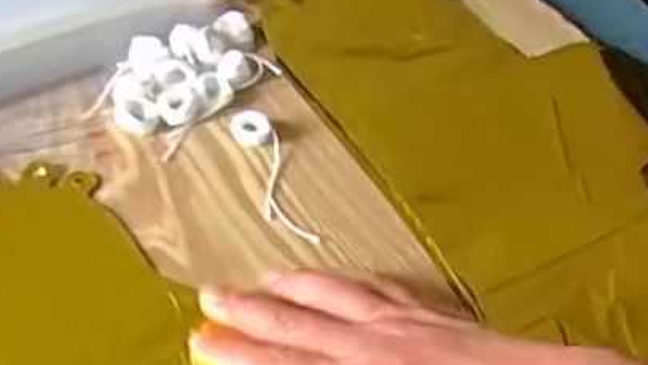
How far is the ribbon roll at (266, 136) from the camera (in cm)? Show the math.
Opposite edges: (254, 110), (311, 244)
Real size ~ 7.5 cm
Size in pixels = sqrt((311 - 254)**2 + (244 - 110)**2) = 146 px
Focal length ~ 930 px
Depth = focal length * real size / size in pixels = 930 * 7.5 / 146 = 47.8 cm
